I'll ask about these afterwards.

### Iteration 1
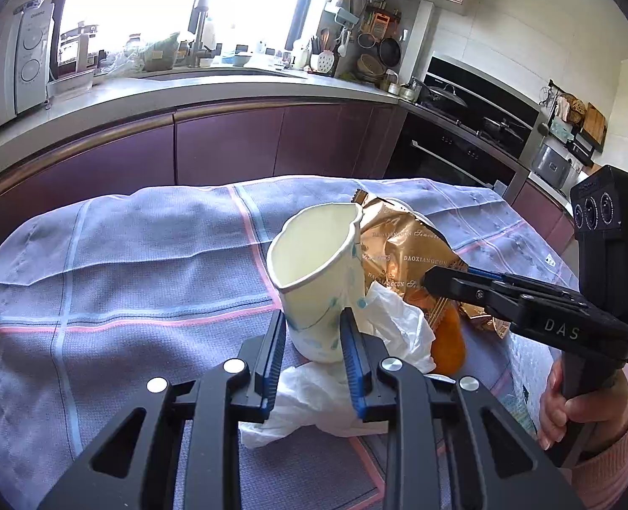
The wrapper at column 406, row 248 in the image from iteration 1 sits 17.8 cm from the camera.

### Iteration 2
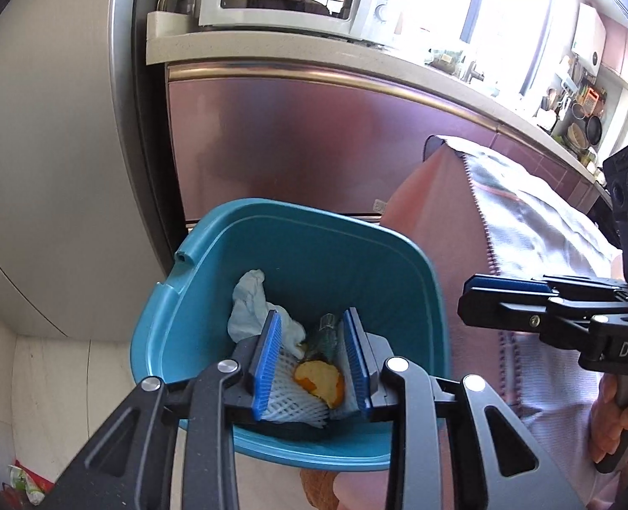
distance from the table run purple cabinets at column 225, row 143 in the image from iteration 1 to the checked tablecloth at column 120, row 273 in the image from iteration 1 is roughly 49.4 cm

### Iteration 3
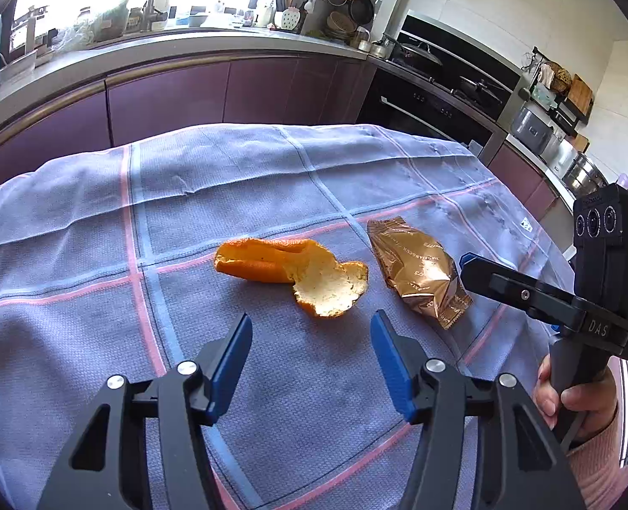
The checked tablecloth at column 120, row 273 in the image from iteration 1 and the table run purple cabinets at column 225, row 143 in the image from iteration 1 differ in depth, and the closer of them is the checked tablecloth.
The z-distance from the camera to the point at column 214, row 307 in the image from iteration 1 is 17.1 cm.
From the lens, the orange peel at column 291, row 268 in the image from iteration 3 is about 15.4 cm away.
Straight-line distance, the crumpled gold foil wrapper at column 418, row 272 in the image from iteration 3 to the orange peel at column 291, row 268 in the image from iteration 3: 9.3 cm.
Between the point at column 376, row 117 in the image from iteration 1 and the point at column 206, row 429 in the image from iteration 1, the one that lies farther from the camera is the point at column 376, row 117 in the image from iteration 1.
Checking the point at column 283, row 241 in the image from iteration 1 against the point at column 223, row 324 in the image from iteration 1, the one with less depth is the point at column 283, row 241 in the image from iteration 1.
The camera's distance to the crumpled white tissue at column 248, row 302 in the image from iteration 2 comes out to 26.4 cm.
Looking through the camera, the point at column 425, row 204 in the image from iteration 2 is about 31.5 cm away.
